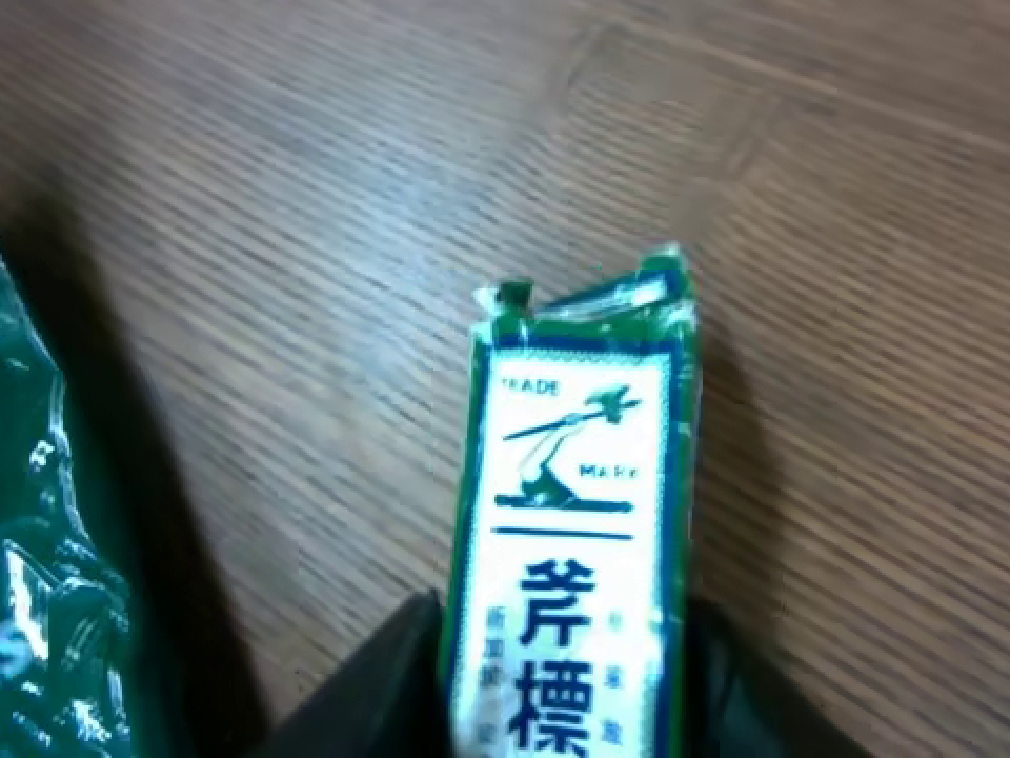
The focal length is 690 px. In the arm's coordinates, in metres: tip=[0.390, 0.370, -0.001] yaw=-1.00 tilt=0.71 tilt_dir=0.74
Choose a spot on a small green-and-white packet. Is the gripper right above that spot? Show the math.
Small green-and-white packet: at (573, 535)
Spot straight below the gripper: (560, 627)
Offset right in the image ≈ 0.004 m
Offset up in the image ≈ 0.012 m
Image right, in the arm's axes = (cos(yaw), sin(yaw)) = (cos(-1.00), sin(-1.00)) = (0.540, -0.841)
Image up, in the arm's axes = (-sin(yaw), cos(yaw)) = (0.841, 0.540)
Move = offset right * image right + offset up * image up = 0.004 * (0.540, -0.841) + 0.012 * (0.841, 0.540) = (0.012, 0.003) m
Target = tip + move = (0.390, 0.370) + (0.012, 0.003) = (0.402, 0.373) m
Distance to move = sqrt(0.012^2 + 0.003^2) = 0.012 m
Lined up (within 0.02 m)? 0.012 < 0.02, so yes
